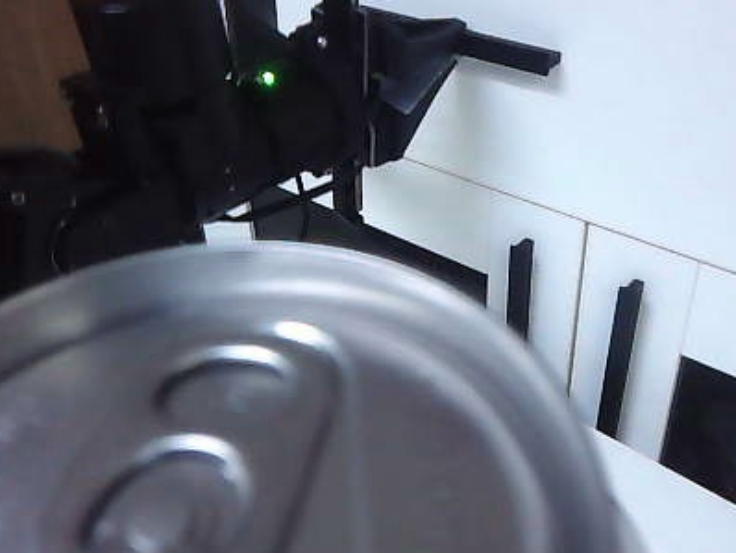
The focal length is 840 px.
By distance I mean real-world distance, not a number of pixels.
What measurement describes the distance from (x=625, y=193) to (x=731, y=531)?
0.651 ft

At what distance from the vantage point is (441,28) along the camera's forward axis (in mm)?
486

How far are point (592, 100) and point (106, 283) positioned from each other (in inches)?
11.34

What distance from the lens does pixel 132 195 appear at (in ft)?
1.151

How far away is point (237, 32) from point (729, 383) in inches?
13.79

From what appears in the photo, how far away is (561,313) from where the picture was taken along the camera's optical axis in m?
0.568

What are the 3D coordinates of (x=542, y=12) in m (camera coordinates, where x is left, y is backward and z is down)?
(-0.097, -0.466, -0.147)

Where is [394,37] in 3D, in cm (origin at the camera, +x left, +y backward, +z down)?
(-1.4, -43.5, -12.3)

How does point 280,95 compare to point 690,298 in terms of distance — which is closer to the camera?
point 280,95

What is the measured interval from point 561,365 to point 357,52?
28.0cm

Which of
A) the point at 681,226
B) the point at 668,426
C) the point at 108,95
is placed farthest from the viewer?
the point at 668,426

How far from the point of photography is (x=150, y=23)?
32.6 cm

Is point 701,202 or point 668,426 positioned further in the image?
point 668,426

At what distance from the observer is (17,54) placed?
1843mm

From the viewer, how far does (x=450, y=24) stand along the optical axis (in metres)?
0.492

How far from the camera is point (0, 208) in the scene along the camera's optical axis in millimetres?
315

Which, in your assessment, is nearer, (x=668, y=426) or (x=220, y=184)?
(x=220, y=184)

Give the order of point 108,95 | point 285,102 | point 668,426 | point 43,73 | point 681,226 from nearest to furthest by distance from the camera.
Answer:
point 108,95
point 285,102
point 681,226
point 668,426
point 43,73

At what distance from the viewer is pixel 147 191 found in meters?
0.356

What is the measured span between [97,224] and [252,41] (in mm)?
145

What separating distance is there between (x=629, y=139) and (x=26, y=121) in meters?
1.737

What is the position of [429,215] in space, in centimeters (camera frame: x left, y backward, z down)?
(-4.5, -60.9, -4.4)

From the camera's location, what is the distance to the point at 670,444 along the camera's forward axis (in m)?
0.558
